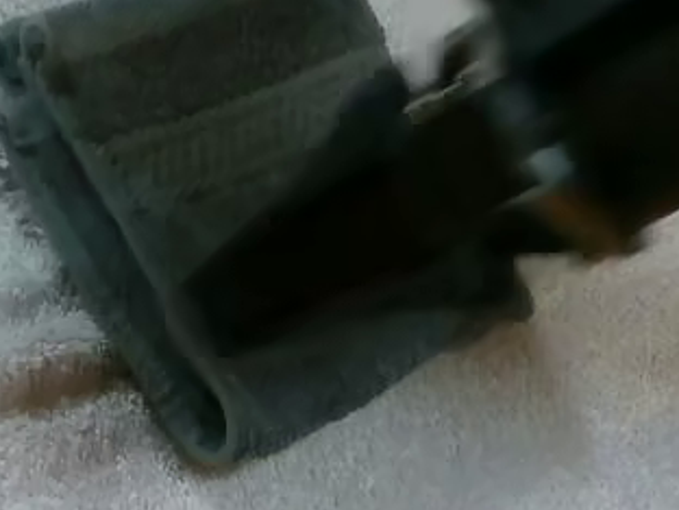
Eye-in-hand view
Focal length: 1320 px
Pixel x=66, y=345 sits 0.363 meters from the camera.
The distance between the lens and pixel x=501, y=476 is 0.432 meters.
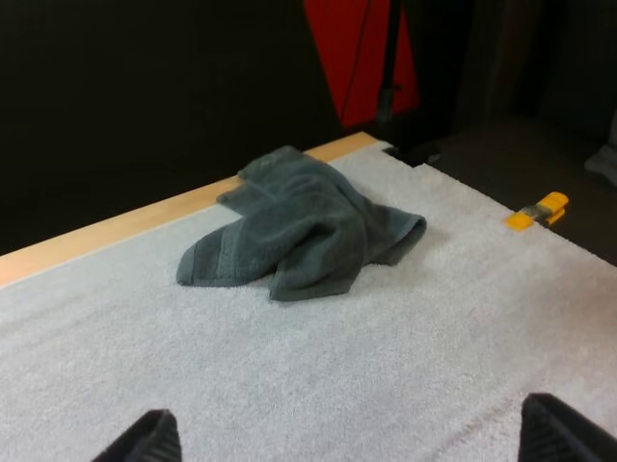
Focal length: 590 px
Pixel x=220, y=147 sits 1.110 meters from the camera.
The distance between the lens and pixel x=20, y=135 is 0.856 meters.
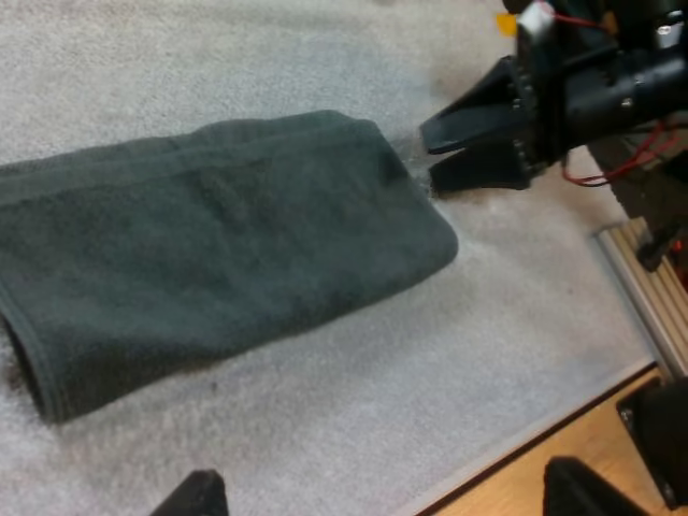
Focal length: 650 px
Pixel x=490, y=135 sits 0.426 meters from the camera.
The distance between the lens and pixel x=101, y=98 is 0.372 meters.
